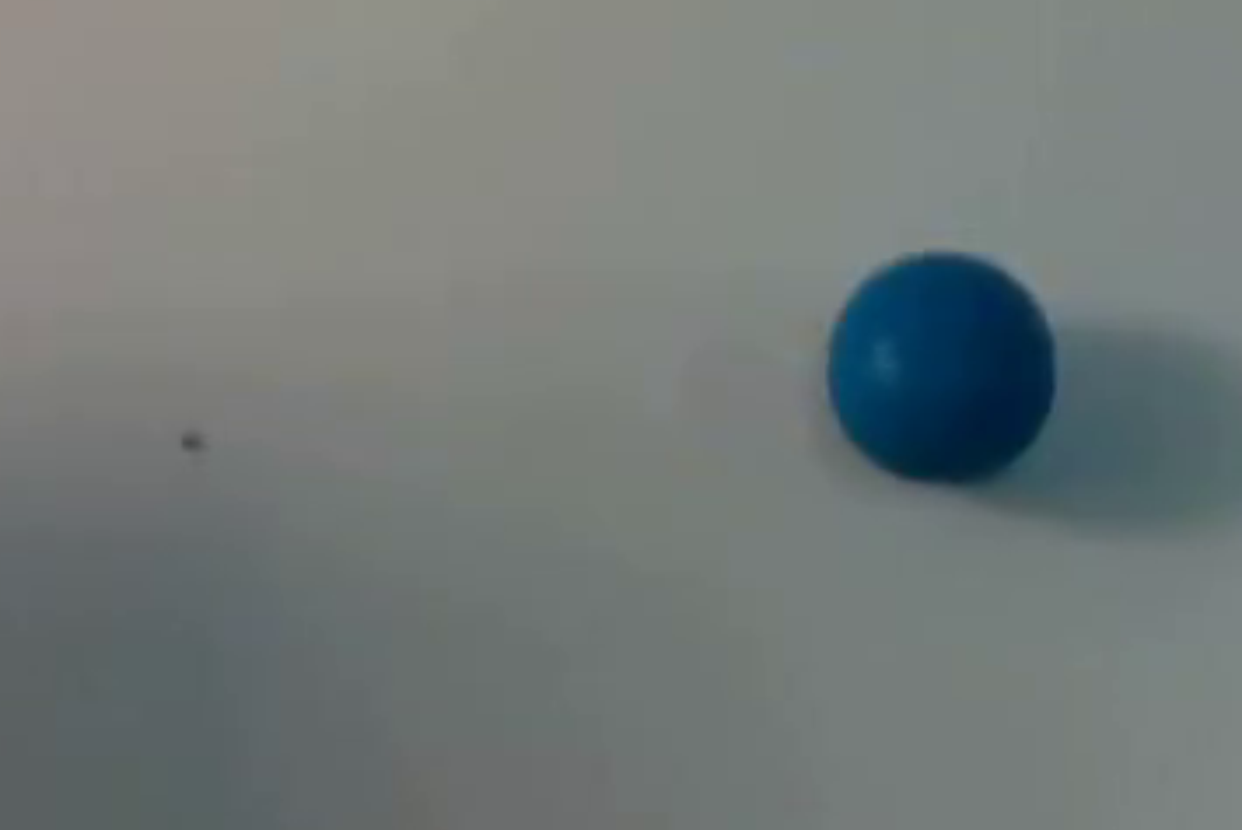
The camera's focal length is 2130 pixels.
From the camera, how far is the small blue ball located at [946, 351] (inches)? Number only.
15
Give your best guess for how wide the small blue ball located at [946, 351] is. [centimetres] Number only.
4
